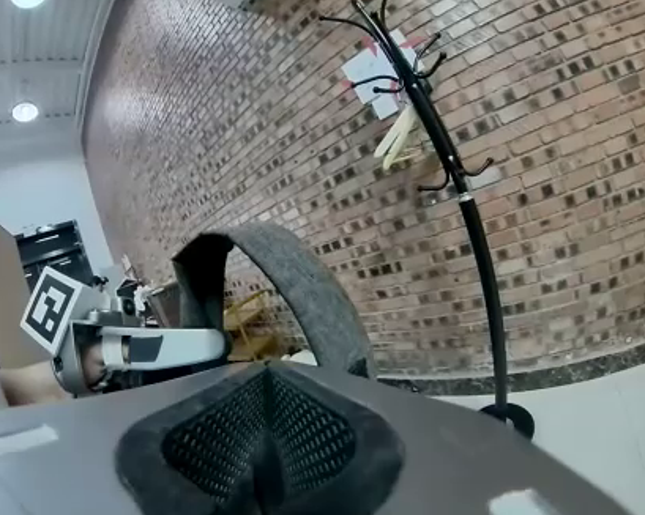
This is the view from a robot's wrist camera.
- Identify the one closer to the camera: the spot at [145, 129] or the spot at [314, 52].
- The spot at [314, 52]
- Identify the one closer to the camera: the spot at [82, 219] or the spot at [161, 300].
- The spot at [161, 300]
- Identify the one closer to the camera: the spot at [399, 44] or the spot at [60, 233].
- The spot at [399, 44]
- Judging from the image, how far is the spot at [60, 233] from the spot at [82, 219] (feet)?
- About 1.9 feet
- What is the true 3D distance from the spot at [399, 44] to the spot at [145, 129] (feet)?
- About 8.0 feet
